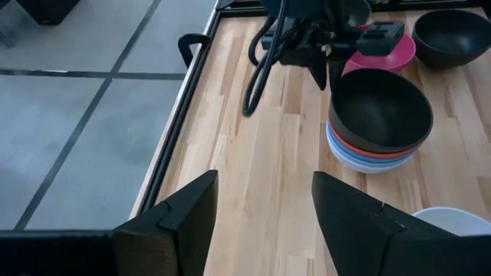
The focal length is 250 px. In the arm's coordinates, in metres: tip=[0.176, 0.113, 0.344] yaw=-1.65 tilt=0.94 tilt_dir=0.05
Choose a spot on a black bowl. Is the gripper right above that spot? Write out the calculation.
Black bowl: at (380, 107)
Going straight down, the gripper lands at: (291, 269)
Error right in the picture ≈ 0.187 m
Error up in the picture ≈ 0.248 m
Picture right, in the arm's axes = (cos(yaw), sin(yaw)) = (cos(-1.65), sin(-1.65)) = (-0.079, -0.997)
Picture up, in the arm's axes = (-sin(yaw), cos(yaw)) = (0.997, -0.079)
Move = error right × picture right + error up × picture up = 0.187 × (-0.079, -0.997) + 0.248 × (0.997, -0.079) = (0.232, -0.206) m
New position = tip + move = (0.176, 0.113) + (0.232, -0.206) = (0.408, -0.093) m
Distance to move = √(0.232² + (-0.206)²) = 0.310 m
Lined up (within 0.02 m)? 0.310 ≥ 0.02, so no
